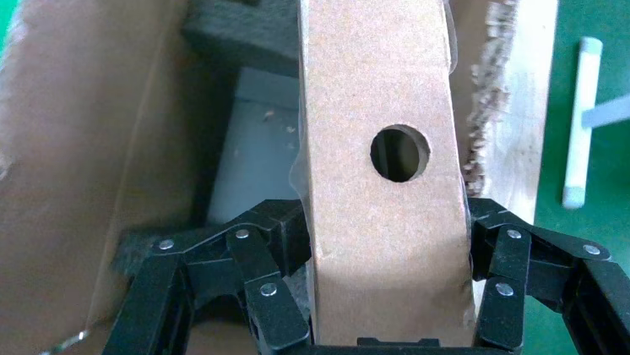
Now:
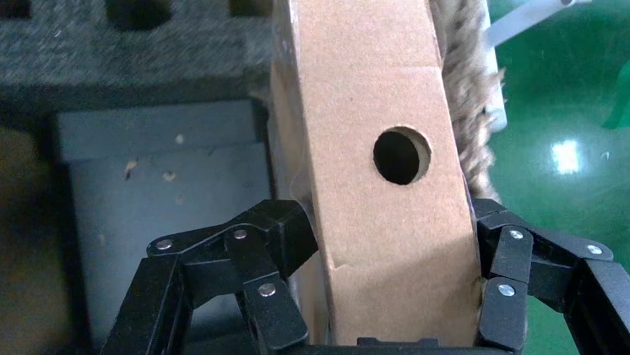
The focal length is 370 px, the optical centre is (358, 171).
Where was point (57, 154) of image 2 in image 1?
[231, 90]
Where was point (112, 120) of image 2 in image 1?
[271, 80]
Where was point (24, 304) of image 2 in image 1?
[180, 175]
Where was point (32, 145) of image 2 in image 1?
[220, 81]
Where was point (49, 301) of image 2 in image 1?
[192, 181]
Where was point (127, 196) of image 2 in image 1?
[260, 133]
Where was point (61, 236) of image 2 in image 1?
[213, 143]
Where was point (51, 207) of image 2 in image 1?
[215, 123]
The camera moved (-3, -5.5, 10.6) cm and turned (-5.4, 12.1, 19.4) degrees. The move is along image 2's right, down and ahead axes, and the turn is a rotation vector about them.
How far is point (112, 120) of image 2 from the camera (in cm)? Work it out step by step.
In image 1: (271, 80)
Lens distortion: small
With the camera's turn undone = (271, 80) rotated by (5.4, -12.1, -19.4) degrees = (145, 85)
Shift in y = 85 - 120 = -35 px
Pixels from centre = 85 - 171 = -86 px
Depth = (focal length * move down - pixels from centre * move ahead) / shift = (370 * (-5.5) - (-86) * 10.6) / (-35) = (-2035 - (-911.6)) / (-35) = -1123.4 / (-35) = 32.1 cm
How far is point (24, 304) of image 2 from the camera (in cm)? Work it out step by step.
In image 1: (180, 175)
Lens distortion: small
With the camera's turn undone = (180, 175) rotated by (5.4, -12.1, -19.4) degrees = (81, 220)
Shift in y = 220 - 304 = -84 px
Pixels from centre = 220 - 171 = 49 px
Depth = (focal length * move down - pixels from centre * move ahead) / shift = (370 * (-5.5) - 49 * 10.6) / (-84) = (-2035 - 519.4) / (-84) = -2554.4 / (-84) = 30.4 cm
